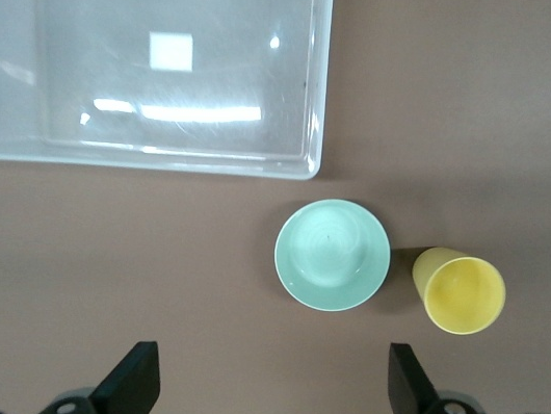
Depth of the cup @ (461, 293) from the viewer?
Around 41.8 cm.
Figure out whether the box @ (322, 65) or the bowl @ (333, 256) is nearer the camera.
The box is the nearer one.
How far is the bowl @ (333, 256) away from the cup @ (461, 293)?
14.3 cm or so.
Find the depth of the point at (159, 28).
The point at (159, 28) sits about 43.5 cm away.
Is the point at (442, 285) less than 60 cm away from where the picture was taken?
Yes
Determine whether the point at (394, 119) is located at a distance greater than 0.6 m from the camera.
No
